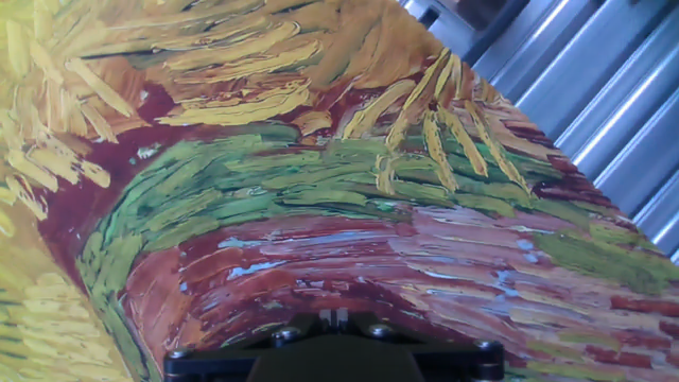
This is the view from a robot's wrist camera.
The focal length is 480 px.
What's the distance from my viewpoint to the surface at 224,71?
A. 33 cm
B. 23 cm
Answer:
A.
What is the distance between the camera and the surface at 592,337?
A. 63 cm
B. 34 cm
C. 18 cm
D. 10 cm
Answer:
B.
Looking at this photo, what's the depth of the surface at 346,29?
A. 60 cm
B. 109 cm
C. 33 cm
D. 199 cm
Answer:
C.
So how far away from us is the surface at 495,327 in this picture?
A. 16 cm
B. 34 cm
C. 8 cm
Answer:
B.
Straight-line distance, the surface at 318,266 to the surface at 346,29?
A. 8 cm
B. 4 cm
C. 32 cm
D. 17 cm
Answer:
D.
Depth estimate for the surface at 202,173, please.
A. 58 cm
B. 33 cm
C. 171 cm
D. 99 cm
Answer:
B.
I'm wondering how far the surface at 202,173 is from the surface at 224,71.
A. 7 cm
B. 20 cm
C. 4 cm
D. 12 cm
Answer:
A.
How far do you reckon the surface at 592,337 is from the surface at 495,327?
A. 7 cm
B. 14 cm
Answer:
A.
